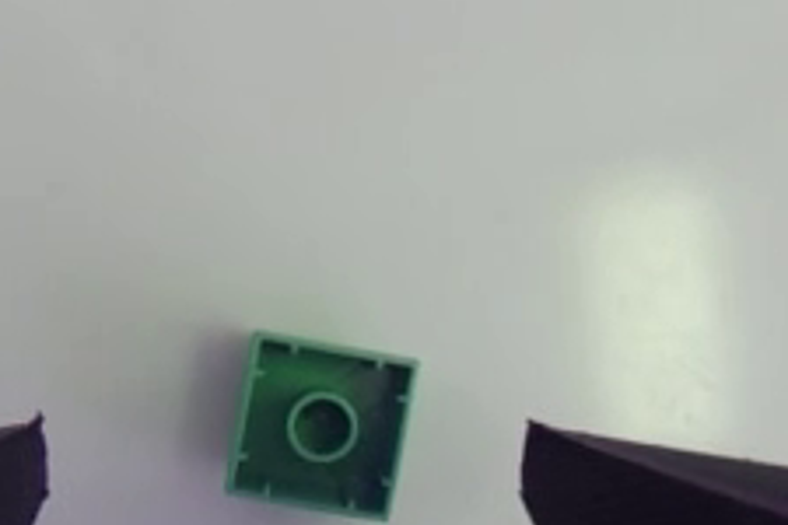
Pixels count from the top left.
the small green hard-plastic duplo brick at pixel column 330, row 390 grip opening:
1.2 in
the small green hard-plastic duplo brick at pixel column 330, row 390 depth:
5.9 in
